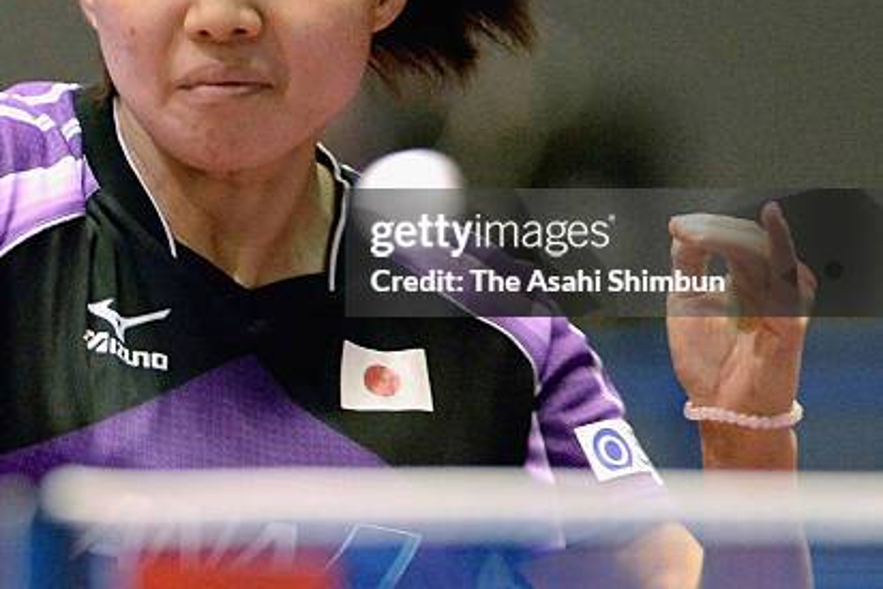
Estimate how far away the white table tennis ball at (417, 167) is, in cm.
596.3
